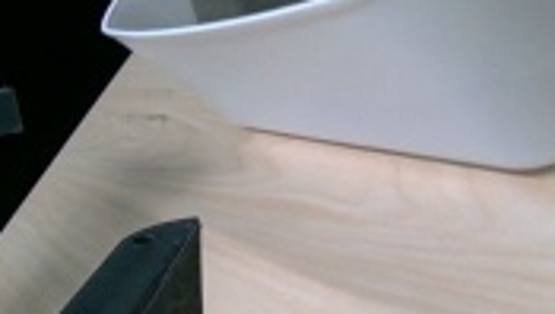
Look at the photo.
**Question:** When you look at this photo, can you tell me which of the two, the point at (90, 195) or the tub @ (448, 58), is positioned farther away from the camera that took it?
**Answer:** point at (90, 195)

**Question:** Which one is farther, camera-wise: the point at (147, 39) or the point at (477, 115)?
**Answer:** point at (147, 39)

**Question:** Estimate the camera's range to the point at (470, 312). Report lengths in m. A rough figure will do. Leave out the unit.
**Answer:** 0.21

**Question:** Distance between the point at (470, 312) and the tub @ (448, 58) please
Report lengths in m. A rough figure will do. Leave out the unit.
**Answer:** 0.08

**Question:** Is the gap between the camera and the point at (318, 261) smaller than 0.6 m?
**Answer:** Yes

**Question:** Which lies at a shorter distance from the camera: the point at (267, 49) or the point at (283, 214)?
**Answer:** point at (267, 49)

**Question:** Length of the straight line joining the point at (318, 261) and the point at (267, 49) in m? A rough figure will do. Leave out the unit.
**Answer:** 0.09

